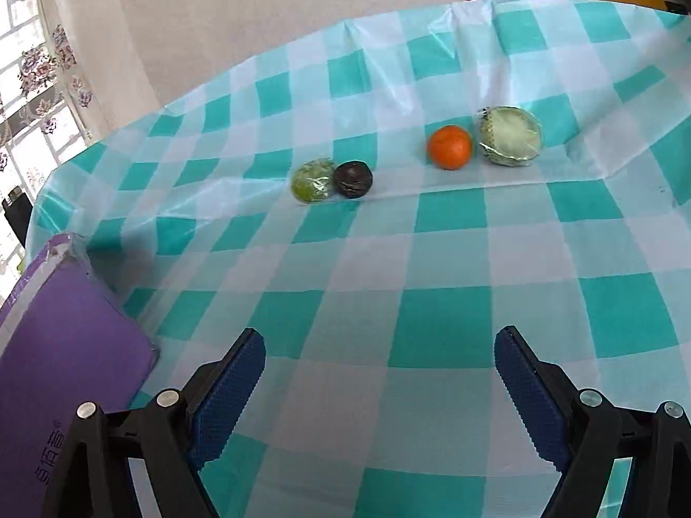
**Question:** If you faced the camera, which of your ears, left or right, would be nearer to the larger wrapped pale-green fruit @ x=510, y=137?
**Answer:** left

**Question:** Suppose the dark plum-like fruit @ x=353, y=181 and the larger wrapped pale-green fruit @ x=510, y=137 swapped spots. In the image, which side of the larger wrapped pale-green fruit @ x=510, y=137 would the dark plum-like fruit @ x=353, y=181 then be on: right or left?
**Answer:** right

